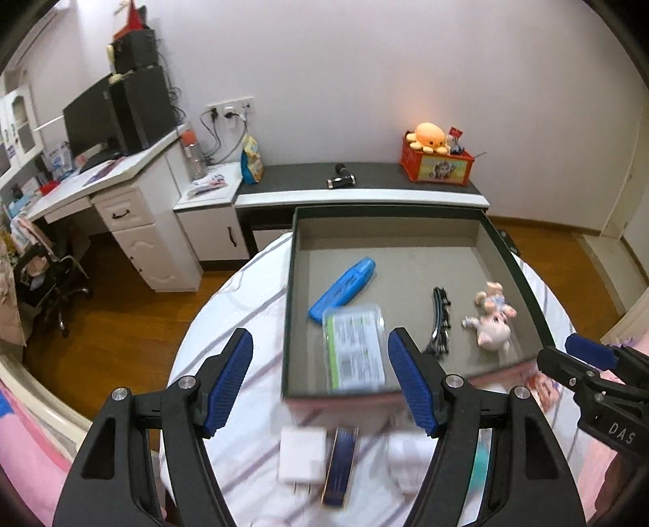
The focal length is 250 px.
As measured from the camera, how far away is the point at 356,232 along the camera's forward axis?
0.34 m

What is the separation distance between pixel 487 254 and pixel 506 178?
1441 mm

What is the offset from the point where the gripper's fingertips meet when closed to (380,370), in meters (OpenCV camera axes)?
(0.053, 0.054, 0.066)

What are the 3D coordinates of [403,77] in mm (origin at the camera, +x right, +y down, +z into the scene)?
(398, -885, 868)

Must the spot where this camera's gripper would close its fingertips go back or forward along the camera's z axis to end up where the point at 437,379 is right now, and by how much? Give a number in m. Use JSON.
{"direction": "back", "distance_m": 0.057}

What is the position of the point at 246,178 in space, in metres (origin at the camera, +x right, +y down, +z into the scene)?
(-0.335, -0.413, 1.080)

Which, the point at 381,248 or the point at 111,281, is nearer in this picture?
the point at 381,248

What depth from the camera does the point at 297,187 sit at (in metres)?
1.04

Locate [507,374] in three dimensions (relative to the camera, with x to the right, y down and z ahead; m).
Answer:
(0.180, 0.102, 0.171)

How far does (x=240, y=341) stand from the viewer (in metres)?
0.10

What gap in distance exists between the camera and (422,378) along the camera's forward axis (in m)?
0.08

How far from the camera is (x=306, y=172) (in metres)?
1.15

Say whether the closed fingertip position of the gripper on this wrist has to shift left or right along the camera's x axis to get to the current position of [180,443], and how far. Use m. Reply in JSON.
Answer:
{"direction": "left", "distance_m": 0.035}

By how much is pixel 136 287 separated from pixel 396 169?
5.337 feet

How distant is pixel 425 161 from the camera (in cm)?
98.7

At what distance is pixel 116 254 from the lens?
1434 mm

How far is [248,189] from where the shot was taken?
1.07m

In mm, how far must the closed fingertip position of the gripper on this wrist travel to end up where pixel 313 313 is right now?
133

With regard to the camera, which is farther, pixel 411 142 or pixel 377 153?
pixel 377 153

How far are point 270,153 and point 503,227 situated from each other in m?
1.65

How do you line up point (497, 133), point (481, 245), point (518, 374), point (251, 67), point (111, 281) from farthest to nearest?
point (111, 281)
point (497, 133)
point (251, 67)
point (481, 245)
point (518, 374)

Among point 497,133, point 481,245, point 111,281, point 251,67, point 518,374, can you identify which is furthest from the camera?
point 111,281

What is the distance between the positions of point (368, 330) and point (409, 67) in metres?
1.21

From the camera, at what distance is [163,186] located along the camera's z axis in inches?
34.71

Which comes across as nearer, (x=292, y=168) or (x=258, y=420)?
(x=258, y=420)

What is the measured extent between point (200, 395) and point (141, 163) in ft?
3.27

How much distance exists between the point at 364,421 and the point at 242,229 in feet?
3.39
